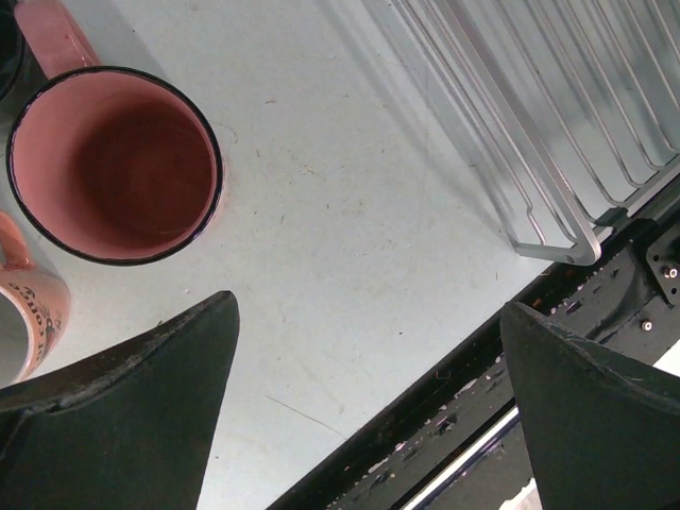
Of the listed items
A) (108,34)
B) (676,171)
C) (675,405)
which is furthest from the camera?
(676,171)

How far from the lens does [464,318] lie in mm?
377

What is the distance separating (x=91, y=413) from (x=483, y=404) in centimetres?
36.8

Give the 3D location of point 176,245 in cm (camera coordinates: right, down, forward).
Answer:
(-7.4, -0.4, 21.4)

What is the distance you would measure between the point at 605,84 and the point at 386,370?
309 millimetres

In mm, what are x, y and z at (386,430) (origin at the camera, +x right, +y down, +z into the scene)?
(39, 147, 379)

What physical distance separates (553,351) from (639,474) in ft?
0.118

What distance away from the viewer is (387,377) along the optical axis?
0.370 meters

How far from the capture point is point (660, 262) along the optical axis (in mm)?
396

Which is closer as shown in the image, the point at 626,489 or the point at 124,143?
the point at 626,489

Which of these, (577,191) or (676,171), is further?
(577,191)

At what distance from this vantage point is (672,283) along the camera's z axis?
40.1 cm

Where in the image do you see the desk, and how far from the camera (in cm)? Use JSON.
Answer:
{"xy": [366, 191], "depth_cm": 34.9}

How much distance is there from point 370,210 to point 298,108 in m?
0.091

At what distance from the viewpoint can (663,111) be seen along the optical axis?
15.45 inches

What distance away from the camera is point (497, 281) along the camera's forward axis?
37.9 centimetres

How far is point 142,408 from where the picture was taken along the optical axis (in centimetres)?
9.2

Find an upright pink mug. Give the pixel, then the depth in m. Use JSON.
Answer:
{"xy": [116, 165], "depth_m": 0.311}

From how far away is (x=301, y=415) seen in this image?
359 millimetres
